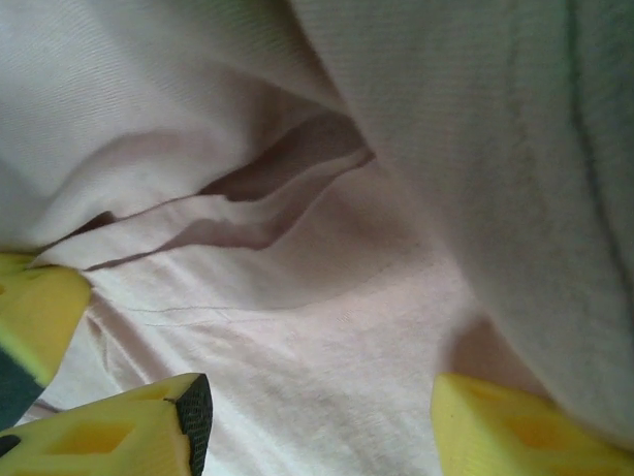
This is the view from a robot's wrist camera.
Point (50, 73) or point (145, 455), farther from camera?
That's point (50, 73).
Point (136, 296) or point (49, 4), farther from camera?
That's point (136, 296).
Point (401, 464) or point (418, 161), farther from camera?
That's point (401, 464).
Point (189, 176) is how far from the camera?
It's 106 mm away.
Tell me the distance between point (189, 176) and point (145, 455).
My estimate is 67 mm.
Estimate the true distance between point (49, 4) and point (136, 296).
roughly 90 mm
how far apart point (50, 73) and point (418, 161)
111 mm
